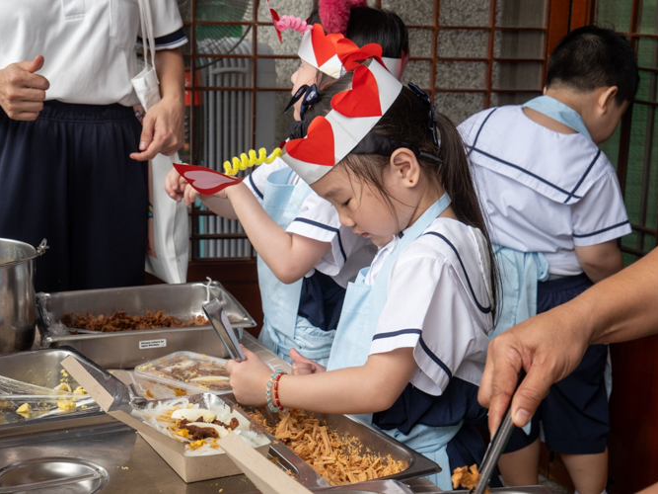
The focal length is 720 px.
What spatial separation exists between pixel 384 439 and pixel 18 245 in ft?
3.18

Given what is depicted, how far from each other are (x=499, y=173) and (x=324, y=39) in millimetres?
764

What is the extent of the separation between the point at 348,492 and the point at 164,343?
0.80 meters

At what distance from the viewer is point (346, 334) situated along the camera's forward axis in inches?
56.4

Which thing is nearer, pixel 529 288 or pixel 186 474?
pixel 186 474

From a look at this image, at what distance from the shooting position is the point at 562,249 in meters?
2.22

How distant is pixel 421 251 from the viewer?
126 cm

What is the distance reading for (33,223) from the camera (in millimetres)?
1855

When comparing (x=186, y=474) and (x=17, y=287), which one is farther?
(x=17, y=287)

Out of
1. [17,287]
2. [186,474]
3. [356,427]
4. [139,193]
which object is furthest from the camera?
[139,193]

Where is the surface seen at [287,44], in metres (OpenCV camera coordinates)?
(-0.17, -0.83, 2.95)

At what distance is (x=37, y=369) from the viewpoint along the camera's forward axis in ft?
4.69

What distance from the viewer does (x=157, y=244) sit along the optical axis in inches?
81.9

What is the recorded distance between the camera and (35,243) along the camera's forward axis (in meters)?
1.87

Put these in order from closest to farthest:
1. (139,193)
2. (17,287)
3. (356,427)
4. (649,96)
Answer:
(356,427) < (17,287) < (139,193) < (649,96)

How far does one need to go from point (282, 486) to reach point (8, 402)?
0.78 m

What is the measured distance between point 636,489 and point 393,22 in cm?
186

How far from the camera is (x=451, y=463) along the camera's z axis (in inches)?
51.8

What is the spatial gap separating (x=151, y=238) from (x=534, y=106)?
4.04 ft

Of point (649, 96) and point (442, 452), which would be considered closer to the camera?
point (442, 452)

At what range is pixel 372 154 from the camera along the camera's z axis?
1310 millimetres

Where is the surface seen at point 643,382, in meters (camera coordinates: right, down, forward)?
(1.09, 0.47, 2.48)

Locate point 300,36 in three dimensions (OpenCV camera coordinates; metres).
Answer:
(-0.12, -0.87, 2.94)
